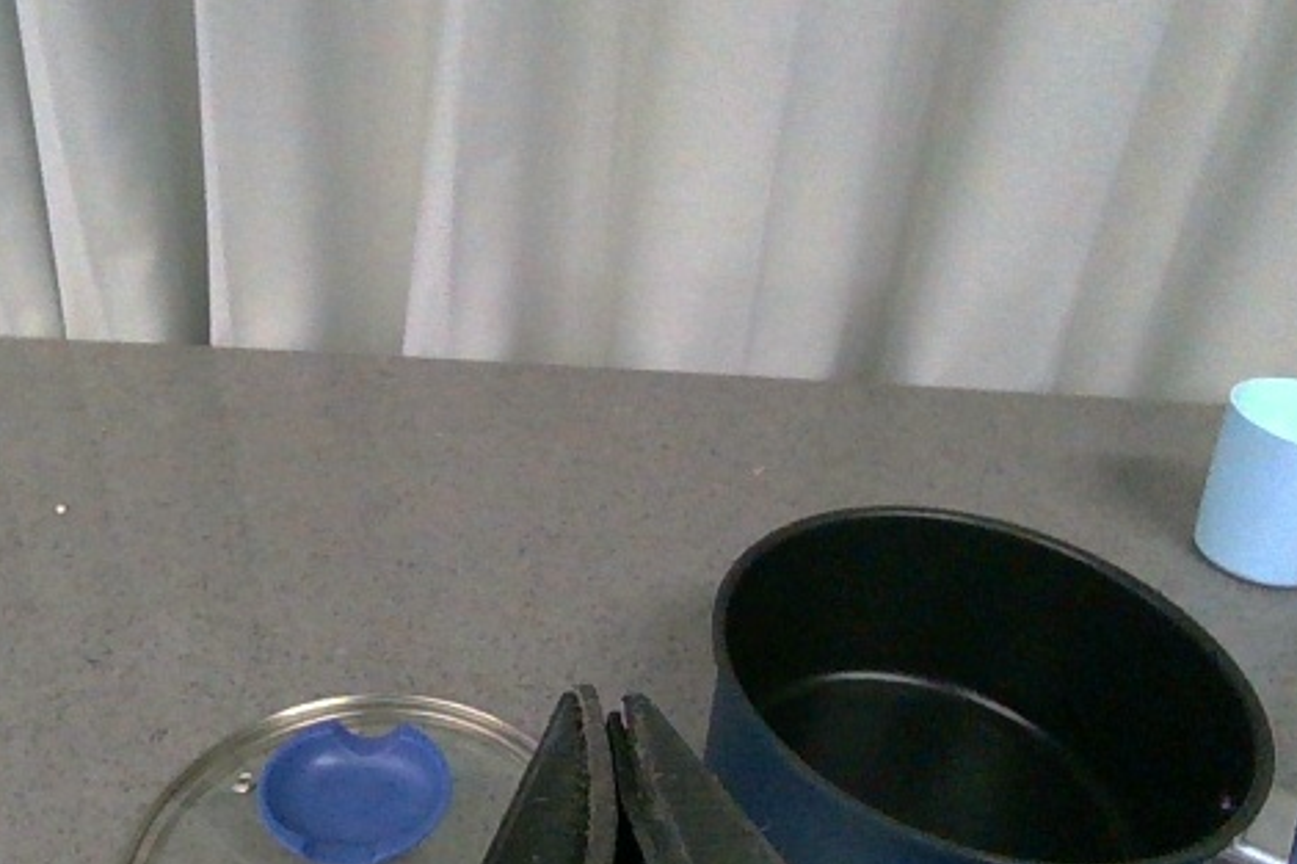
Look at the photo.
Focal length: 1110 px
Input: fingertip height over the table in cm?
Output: ~23.7 centimeters.
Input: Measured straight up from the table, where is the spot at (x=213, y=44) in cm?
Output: ~20.1 centimeters.
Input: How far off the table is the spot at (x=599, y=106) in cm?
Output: ~16.5 centimeters.
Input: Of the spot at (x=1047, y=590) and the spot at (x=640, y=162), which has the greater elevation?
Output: The spot at (x=640, y=162).
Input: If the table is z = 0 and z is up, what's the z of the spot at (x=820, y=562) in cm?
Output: ~6.7 centimeters.
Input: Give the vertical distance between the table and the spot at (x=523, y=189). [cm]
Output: ~11.7 centimeters.
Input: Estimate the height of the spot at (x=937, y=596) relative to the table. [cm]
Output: ~5.0 centimeters.
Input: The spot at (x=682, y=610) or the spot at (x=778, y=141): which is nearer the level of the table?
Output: The spot at (x=682, y=610).
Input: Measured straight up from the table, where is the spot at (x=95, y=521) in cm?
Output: ~0.0 centimeters.
